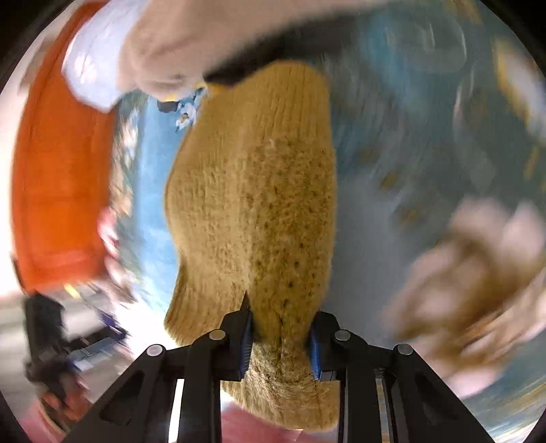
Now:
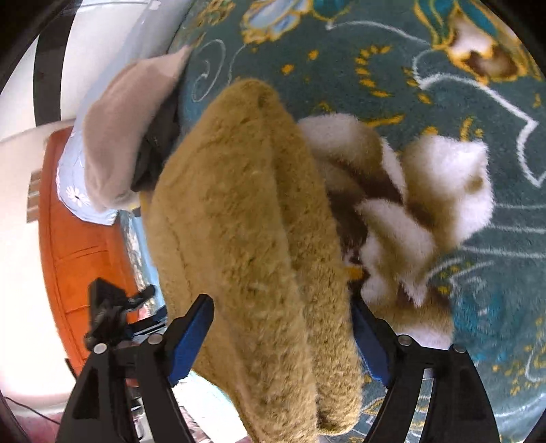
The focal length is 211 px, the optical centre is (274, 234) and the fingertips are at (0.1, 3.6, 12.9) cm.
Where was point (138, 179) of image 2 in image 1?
[220, 70]
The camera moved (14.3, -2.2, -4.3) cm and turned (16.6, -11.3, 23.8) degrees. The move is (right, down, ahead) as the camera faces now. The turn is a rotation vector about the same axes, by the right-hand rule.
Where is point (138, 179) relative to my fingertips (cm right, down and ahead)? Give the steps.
Match in image 1: (220, 70)
Lens distortion: too large to triangulate
Depth ~ 25.7 cm
Right of the camera ~ -20.4 cm
Down from the camera ~ -8.2 cm
From the fingertips = (right, down, depth) - fingertips = (-20.4, -8.2, 25.7) - (0.1, 3.6, 12.9) = (-20.5, -11.8, 12.8) cm
Between the fingers? no
